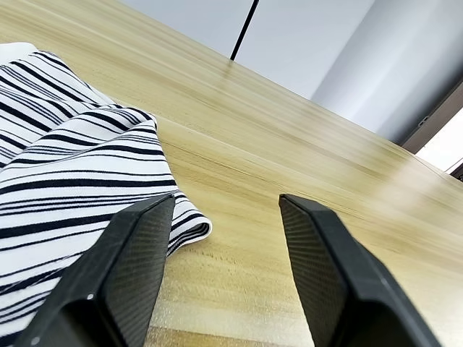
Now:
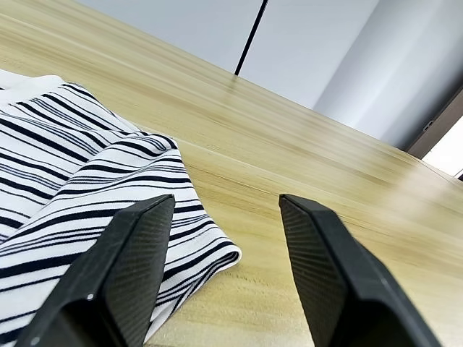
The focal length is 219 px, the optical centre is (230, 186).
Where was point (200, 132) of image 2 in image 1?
[184, 112]
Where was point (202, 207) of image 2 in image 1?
[174, 183]
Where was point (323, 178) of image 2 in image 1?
[311, 165]
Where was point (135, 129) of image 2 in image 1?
[110, 101]
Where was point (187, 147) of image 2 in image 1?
[166, 124]
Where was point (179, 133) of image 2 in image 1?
[160, 110]
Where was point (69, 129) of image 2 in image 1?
[35, 98]
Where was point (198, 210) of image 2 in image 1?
[170, 185]
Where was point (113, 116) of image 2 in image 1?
[88, 88]
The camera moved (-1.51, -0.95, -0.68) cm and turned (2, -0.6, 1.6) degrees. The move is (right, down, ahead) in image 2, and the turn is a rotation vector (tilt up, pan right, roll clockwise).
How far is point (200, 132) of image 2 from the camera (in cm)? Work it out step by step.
In image 1: (184, 112)
Lens distortion: small
With the camera's turn undone = (184, 112) rotated by (-2, 0.6, -1.6) degrees = (185, 122)
Disparity in x = 185 - 200 = -15 px
Pixels from centre = 185 - 230 = -45 px
Depth = (focal length * move right - pixels from centre * move ahead) / disparity = (219 * (-1.51) - (-45) * (-0.68)) / (-15) = (-330.69 - 30.6) / (-15) = -361.29 / (-15) = 24.1 cm
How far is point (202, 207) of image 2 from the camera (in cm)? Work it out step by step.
In image 1: (174, 183)
Lens distortion: small
With the camera's turn undone = (174, 183) rotated by (-2, 0.6, -1.6) degrees = (176, 192)
Disparity in x = 176 - 202 = -26 px
Pixels from centre = 176 - 230 = -54 px
Depth = (focal length * move right - pixels from centre * move ahead) / disparity = (219 * (-1.51) - (-54) * (-0.68)) / (-26) = (-330.69 - 36.72) / (-26) = -367.41 / (-26) = 14.1 cm
